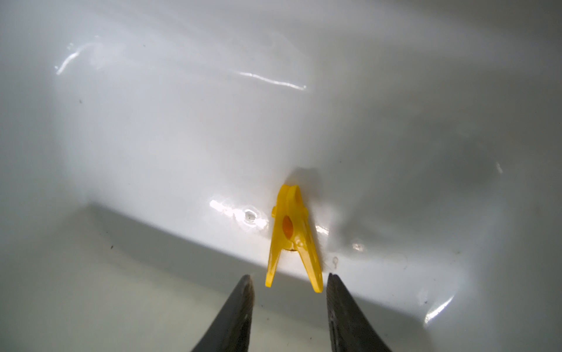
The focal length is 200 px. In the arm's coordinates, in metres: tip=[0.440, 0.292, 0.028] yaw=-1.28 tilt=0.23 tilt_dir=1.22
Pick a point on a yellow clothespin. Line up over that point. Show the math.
Yellow clothespin: pixel (292, 237)
Spot straight below the gripper: (293, 256)
Offset right in the image ≈ 0.001 m
Offset up in the image ≈ 0.021 m
Image right, in the arm's axes = (cos(yaw), sin(yaw)) = (cos(-1.28), sin(-1.28)) = (0.287, -0.958)
Image up, in the arm's axes = (-sin(yaw), cos(yaw)) = (0.958, 0.287)
Move = offset right * image right + offset up * image up = 0.001 * (0.287, -0.958) + 0.021 * (0.958, 0.287) = (0.020, 0.005) m
Goal = tip + move = (0.440, 0.292) + (0.020, 0.005) = (0.460, 0.297) m
Distance to move = sqrt(0.020^2 + 0.005^2) = 0.021 m
Lined up before moving (within 0.02 m)? 0.021 >= 0.02, so no
